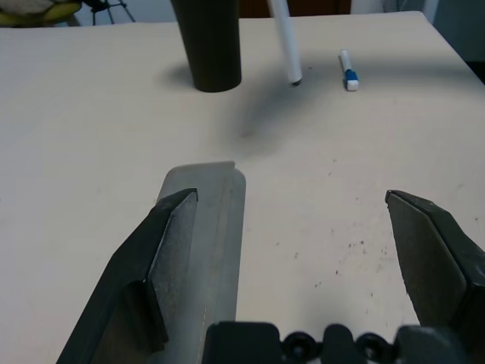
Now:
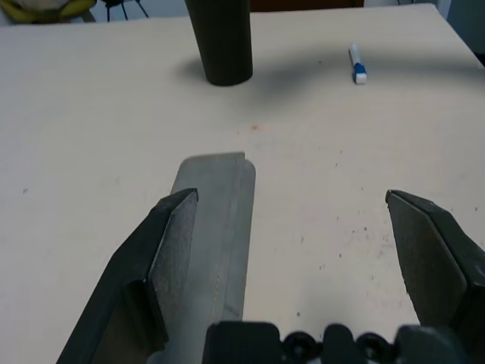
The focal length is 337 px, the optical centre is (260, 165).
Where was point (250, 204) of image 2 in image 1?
[241, 216]
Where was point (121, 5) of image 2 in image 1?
[107, 10]
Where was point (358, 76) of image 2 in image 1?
[350, 82]
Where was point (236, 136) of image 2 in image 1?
[225, 144]
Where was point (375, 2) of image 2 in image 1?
[362, 9]
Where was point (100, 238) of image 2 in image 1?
[81, 254]
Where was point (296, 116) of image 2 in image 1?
[287, 123]
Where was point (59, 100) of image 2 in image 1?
[39, 106]
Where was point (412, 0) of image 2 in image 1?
[398, 8]
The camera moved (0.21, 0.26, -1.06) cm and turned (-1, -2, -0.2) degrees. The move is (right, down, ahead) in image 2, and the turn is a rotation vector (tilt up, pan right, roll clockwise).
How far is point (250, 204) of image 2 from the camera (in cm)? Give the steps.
Same point in image 1: (241, 216)
Lens distortion: small
Corrected for the turn = (241, 216) rotated by (1, 2, 0.2) degrees = (253, 210)
Shift in y = 210 - 204 = 6 px, too small to triangulate
Depth by eye: about 23.4 cm
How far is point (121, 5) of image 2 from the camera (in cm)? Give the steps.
Same point in image 1: (107, 10)
Lens distortion: small
Corrected for the turn = (107, 10) rotated by (1, 2, 0.2) degrees = (120, 5)
Shift in x = 120 - 121 = -1 px, too small to triangulate
Depth by eye: about 202.3 cm
